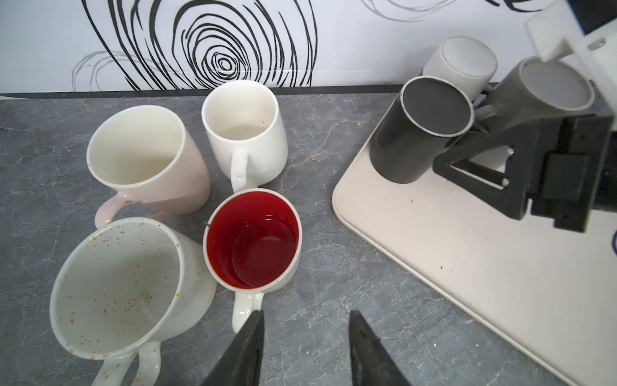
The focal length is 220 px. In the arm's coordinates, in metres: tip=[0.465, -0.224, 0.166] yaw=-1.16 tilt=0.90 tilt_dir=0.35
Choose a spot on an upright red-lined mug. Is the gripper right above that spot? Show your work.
Upright red-lined mug: at (253, 237)
Where the gripper would land: (295, 310)
Offset right in the picture ≈ -0.051 m
Offset up in the picture ≈ 0.075 m
Picture right, in the arm's axes = (cos(yaw), sin(yaw)) = (cos(-1.16), sin(-1.16)) = (0.399, -0.917)
Picture up, in the arm's axes = (-sin(yaw), cos(yaw)) = (0.917, 0.399)
Move = offset right × picture right + offset up × picture up = -0.051 × (0.399, -0.917) + 0.075 × (0.917, 0.399) = (0.048, 0.077) m
Goal = tip + move = (0.465, -0.224) + (0.048, 0.077) = (0.513, -0.147) m
Distance to move = √(0.048² + 0.077²) = 0.091 m
Lined up (within 0.02 m)? 0.091 ≥ 0.02, so no
